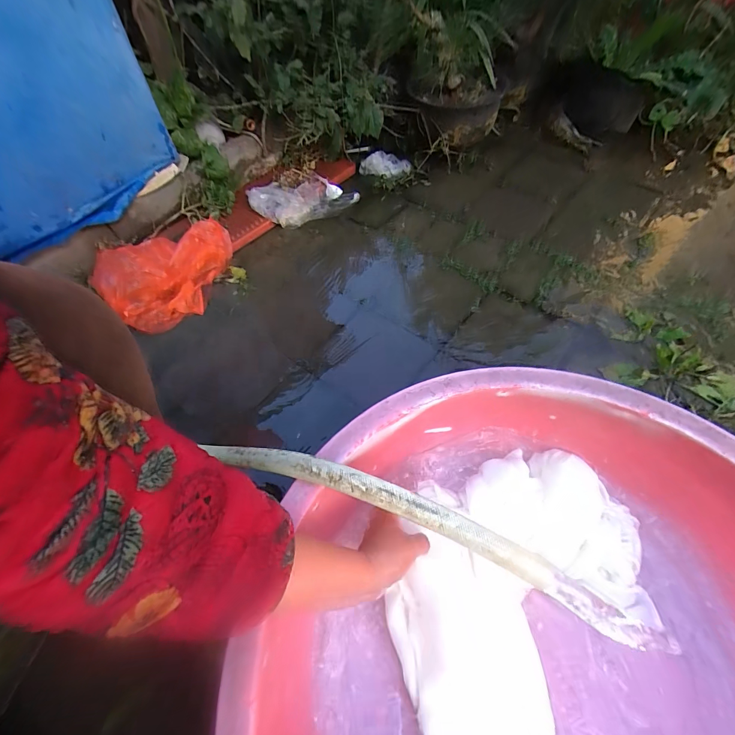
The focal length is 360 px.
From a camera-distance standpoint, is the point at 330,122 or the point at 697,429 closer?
the point at 697,429

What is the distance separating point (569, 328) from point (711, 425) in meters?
0.34

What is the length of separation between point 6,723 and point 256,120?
4.156 ft

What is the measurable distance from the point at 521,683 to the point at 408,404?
0.34 meters

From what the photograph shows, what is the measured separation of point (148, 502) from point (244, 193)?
3.217ft

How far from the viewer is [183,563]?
249mm

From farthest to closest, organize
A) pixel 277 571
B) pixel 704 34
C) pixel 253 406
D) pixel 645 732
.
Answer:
pixel 704 34 > pixel 253 406 > pixel 645 732 > pixel 277 571

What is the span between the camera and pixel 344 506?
48.7 centimetres

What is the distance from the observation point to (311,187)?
104.4cm

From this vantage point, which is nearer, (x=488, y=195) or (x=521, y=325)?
(x=521, y=325)

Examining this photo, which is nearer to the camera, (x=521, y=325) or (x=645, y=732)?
(x=645, y=732)

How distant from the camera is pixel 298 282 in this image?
88.8 centimetres

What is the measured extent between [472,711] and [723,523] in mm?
370

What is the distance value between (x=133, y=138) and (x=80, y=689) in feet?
3.60

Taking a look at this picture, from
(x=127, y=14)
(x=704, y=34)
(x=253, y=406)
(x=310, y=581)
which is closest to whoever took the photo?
(x=310, y=581)

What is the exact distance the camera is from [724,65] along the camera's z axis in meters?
0.94

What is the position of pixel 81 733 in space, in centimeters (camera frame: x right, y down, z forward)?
(-34.5, 44.1, 43.9)

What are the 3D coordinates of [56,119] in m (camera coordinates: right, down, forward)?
(-0.688, -0.549, 0.805)

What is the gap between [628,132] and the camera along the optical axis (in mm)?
1133

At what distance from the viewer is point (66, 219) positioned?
33.23 inches

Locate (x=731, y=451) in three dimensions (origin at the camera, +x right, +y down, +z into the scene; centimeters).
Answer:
(41.2, 9.5, 41.3)

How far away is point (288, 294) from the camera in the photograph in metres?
0.88

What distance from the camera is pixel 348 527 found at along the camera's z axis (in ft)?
1.59
